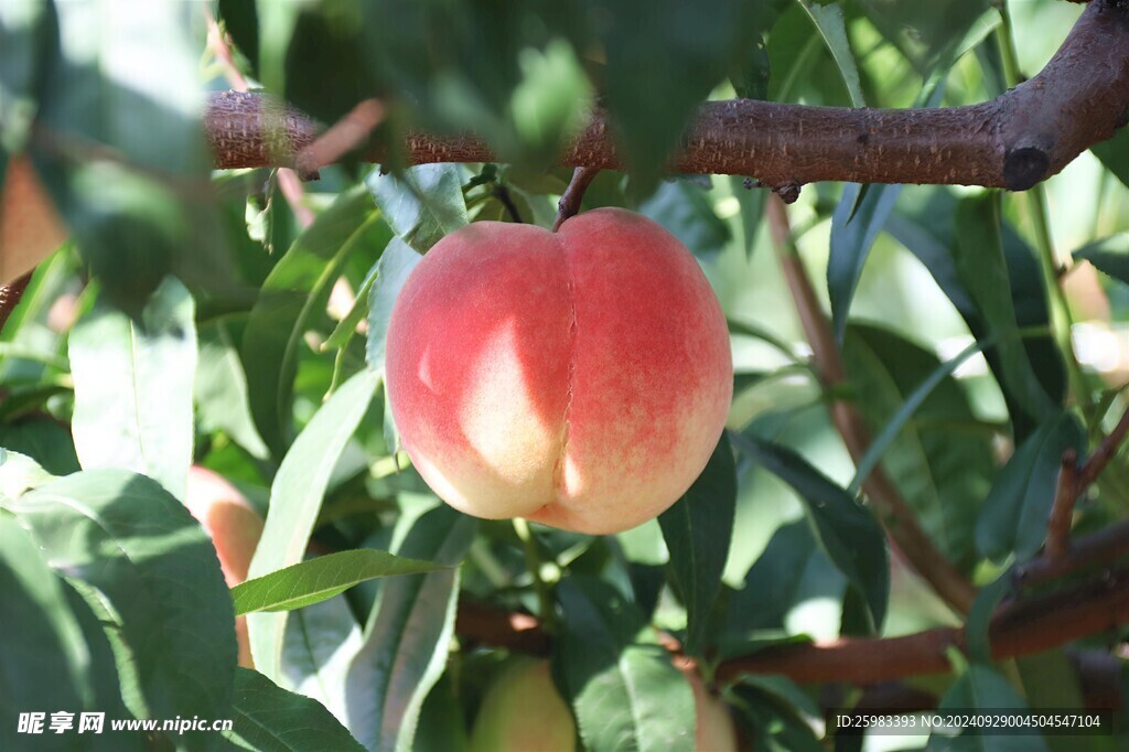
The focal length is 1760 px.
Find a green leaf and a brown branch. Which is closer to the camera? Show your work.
Green leaf: at (301, 502), depth ≈ 42.2 cm
Brown branch: at (859, 432), depth ≈ 56.8 cm
Comparison: 42.2 < 56.8
Closer: green leaf
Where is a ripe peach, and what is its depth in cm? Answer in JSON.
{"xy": [559, 372], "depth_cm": 35.8}
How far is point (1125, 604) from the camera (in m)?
0.46
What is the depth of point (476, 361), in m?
0.36
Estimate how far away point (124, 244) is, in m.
0.21
